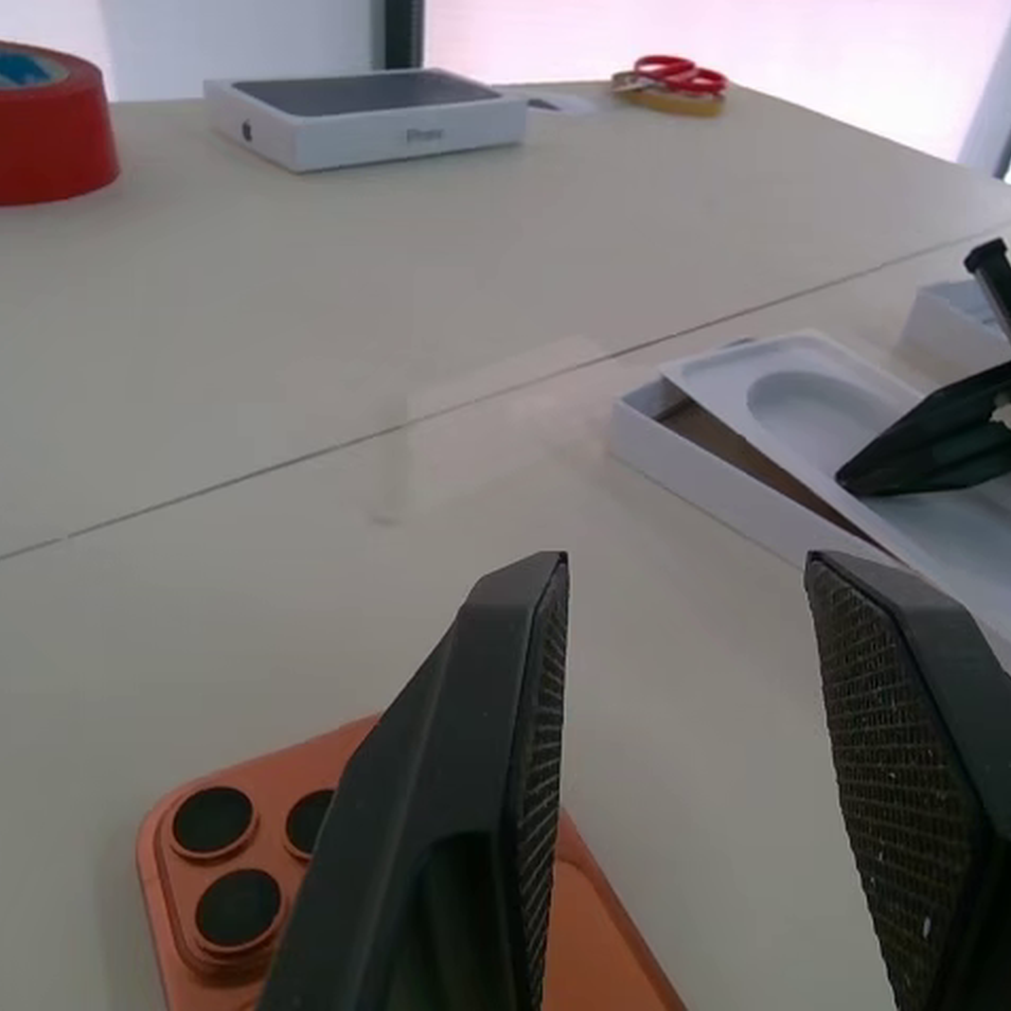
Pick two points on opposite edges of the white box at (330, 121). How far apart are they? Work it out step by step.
Actual size ≈ 20.2 cm
Edge pixels: (216, 128), (525, 110)
Size in pixels = sqrt((525 - 216)^2 + (128 - 110)^2) = 310 px
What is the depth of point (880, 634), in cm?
7.9
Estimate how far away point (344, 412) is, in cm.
30.0
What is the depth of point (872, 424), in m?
0.32
